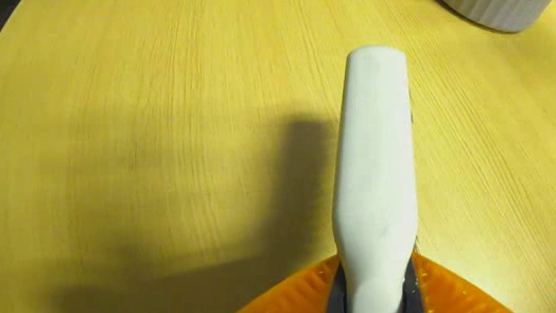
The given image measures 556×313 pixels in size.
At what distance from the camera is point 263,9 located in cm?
33.3

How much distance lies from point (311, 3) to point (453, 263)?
1.064 feet

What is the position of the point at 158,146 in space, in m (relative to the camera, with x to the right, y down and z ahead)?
(-0.095, -0.005, 0.257)

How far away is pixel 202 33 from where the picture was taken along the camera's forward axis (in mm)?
314

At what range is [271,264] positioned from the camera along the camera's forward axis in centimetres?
21.7

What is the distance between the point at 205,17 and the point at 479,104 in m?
0.298

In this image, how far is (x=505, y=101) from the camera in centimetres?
28.1

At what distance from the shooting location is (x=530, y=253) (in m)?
0.207

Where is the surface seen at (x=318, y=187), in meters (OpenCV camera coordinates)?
(0.029, 0.025, 0.242)

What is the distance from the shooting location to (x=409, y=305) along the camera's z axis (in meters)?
0.105

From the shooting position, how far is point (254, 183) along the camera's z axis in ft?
0.804

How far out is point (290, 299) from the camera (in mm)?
119

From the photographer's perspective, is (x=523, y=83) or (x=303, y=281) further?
(x=523, y=83)

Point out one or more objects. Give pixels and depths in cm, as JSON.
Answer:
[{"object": "desktop", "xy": [171, 88], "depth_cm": 28.3}, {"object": "broom", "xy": [375, 163], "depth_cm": 13.7}]

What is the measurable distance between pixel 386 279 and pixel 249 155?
6.37 inches

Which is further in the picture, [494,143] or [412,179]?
[494,143]

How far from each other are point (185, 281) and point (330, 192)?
0.414 ft

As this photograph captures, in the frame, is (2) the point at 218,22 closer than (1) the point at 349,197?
No
